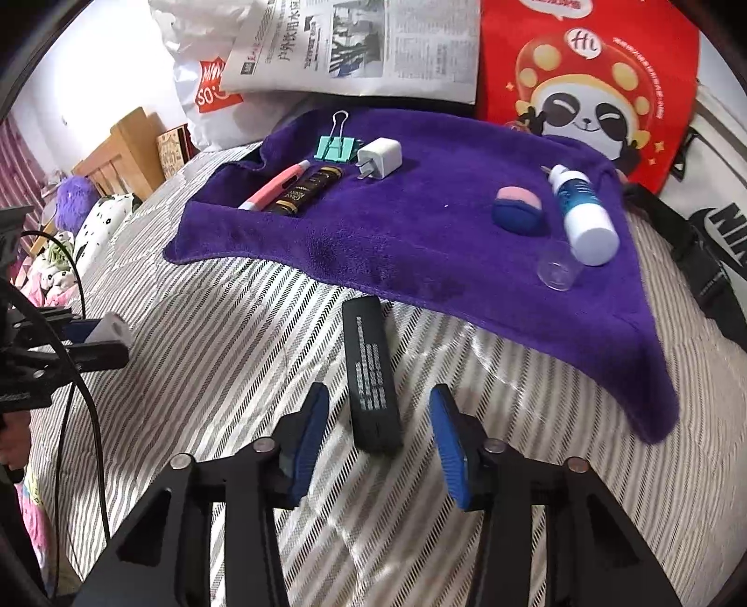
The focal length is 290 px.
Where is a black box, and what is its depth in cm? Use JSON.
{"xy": [371, 378], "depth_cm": 12.8}
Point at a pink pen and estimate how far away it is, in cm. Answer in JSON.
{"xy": [276, 187], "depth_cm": 22.0}
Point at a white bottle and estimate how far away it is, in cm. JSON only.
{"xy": [584, 215], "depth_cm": 14.2}
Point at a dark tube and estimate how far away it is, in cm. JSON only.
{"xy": [308, 189], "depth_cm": 20.9}
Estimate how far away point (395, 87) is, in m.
0.223
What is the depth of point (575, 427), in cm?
11.1
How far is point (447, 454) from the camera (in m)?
0.085
